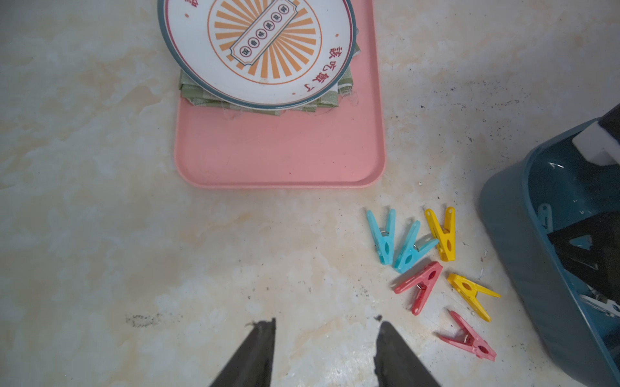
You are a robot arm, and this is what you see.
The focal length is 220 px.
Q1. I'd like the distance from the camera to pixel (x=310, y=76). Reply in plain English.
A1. The depth of pixel (x=310, y=76) is 23.8 cm.

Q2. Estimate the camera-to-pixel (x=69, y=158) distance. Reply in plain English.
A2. Pixel (x=69, y=158) sits 21.4 cm from the camera.

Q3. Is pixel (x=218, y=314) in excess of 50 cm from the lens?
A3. no

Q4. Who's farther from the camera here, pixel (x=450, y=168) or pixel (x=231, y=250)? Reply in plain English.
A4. Between pixel (x=450, y=168) and pixel (x=231, y=250), the object deeper in the scene is pixel (x=450, y=168).

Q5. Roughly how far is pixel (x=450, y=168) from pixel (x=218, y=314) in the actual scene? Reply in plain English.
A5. Measured point to point, pixel (x=450, y=168) and pixel (x=218, y=314) are 28.8 cm apart.

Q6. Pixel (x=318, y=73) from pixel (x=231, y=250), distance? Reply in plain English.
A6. The distance of pixel (x=318, y=73) from pixel (x=231, y=250) is about 19.9 cm.

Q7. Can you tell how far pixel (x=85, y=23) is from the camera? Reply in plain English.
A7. Seen from the camera, pixel (x=85, y=23) lies at a depth of 23.9 cm.

